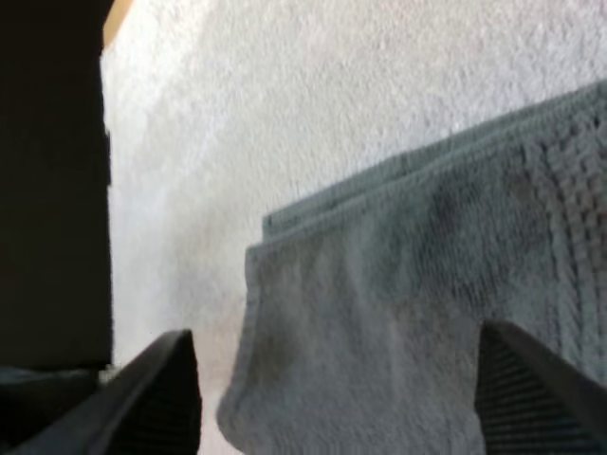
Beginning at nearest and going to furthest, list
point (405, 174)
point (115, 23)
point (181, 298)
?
point (405, 174) < point (181, 298) < point (115, 23)

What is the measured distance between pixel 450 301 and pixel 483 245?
0.101ft

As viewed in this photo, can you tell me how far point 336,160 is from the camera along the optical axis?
32.7 cm

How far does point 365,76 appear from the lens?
305 mm

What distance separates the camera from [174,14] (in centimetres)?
53.6

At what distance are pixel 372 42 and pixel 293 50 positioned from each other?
7.8 centimetres

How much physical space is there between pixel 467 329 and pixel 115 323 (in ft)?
1.787

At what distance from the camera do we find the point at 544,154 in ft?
0.710

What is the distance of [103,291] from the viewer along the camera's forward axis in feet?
4.120

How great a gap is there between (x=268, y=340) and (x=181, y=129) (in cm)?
23.0

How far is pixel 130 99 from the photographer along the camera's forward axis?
0.653m

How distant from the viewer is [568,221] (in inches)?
8.26

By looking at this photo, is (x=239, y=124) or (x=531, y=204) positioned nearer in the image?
(x=531, y=204)

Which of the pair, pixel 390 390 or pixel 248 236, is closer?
pixel 390 390

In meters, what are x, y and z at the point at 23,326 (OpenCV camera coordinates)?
(-0.576, 0.181, 1.169)

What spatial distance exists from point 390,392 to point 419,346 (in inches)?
1.38

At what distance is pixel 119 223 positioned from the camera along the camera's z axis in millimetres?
692

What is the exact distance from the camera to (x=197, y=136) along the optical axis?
19.37 inches

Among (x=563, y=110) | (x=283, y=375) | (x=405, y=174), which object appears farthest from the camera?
(x=283, y=375)

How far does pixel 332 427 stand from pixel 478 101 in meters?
0.196

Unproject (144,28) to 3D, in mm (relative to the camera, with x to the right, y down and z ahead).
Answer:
(-173, -217, 608)

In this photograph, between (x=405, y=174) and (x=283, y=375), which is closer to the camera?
(x=405, y=174)

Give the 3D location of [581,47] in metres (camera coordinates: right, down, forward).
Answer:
(0.096, -0.067, 0.206)
